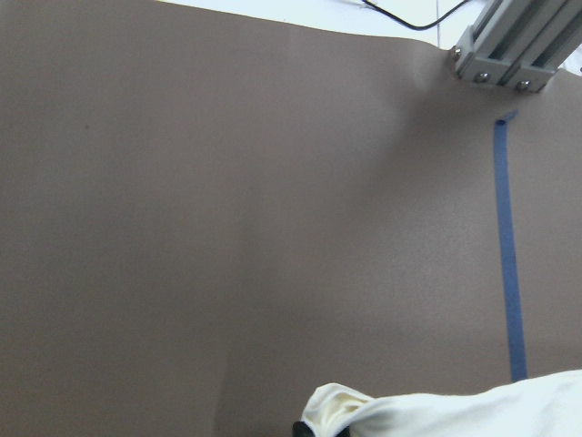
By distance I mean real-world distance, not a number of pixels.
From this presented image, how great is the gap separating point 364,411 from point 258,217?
0.12 m

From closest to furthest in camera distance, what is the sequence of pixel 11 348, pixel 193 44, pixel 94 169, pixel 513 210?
pixel 11 348 → pixel 94 169 → pixel 513 210 → pixel 193 44

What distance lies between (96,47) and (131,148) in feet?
0.28

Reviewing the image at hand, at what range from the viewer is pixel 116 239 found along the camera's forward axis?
0.795 feet

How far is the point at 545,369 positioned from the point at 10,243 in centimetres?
31.1

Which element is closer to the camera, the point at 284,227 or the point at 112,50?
the point at 284,227

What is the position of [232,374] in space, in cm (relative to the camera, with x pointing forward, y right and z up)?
(22.2, -3.1, -8.0)

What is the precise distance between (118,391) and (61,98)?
0.19 metres

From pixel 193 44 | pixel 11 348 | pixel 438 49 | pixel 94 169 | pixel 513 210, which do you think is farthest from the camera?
pixel 438 49

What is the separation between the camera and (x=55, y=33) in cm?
29.3

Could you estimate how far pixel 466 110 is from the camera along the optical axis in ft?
1.02

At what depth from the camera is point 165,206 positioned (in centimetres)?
25.4

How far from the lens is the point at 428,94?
311 mm

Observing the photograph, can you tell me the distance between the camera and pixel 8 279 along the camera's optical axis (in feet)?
0.74

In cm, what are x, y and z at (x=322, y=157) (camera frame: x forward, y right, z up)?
(28.0, 2.0, 4.2)

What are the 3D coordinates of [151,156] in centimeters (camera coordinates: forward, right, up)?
(26.6, -8.8, 4.1)

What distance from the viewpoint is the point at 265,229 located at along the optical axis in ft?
0.84

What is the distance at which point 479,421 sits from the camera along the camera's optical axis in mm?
220

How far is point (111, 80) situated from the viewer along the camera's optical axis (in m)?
0.28

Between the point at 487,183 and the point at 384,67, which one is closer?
the point at 487,183

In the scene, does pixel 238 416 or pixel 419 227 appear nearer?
pixel 238 416

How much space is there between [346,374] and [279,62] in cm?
21.6

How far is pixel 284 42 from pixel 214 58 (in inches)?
2.14
